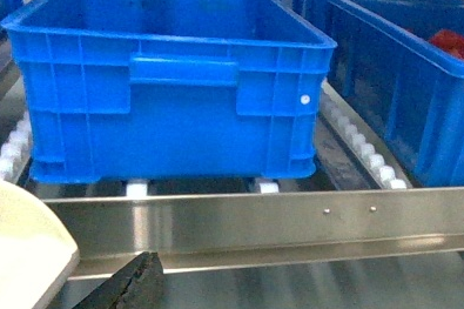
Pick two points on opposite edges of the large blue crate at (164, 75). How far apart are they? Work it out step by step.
Physical size: about 29.9 cm
Opposite edges: (24, 79), (327, 72)
Size in pixels = sqrt((327 - 24)^2 + (79 - 72)^2) = 303 px
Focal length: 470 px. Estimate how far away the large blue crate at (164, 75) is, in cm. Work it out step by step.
Depth = focal length * physical size / size in pixels = 470 * 29.9 / 303 = 46.4 cm
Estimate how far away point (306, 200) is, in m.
0.521
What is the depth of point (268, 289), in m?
0.882
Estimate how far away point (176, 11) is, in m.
0.837
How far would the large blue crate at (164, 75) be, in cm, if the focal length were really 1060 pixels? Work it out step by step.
Depth = focal length * physical size / size in pixels = 1060 * 29.9 / 303 = 104.6 cm
